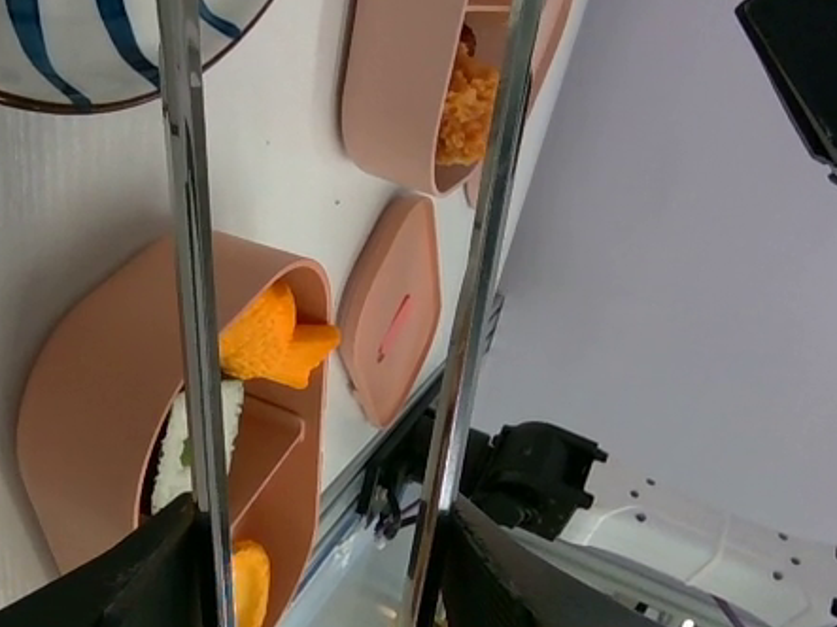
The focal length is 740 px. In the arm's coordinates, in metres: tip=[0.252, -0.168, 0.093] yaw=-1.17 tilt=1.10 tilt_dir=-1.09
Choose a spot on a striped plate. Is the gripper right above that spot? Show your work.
Striped plate: pixel (29, 34)
Going straight down, the gripper lands at: (116, 426)
Offset right in the image: about 0.024 m (measured in the arm's xy plane; from this camera angle, the point appears left of the landing spot)
Offset up in the image: about 0.074 m
Image right, in the arm's axes = (cos(yaw), sin(yaw)) = (cos(-1.17), sin(-1.17)) = (0.390, -0.921)
Image up, in the arm's axes = (-sin(yaw), cos(yaw)) = (0.921, 0.390)
Move = offset right * image right + offset up * image up = 0.024 * (0.390, -0.921) + 0.074 * (0.921, 0.390) = (0.078, 0.007) m
New position = tip + move = (0.252, -0.168) + (0.078, 0.007) = (0.330, -0.161) m
Distance to move = sqrt(0.078^2 + 0.007^2) = 0.078 m
Lined up (within 0.02 m)? 0.078 >= 0.02, so no
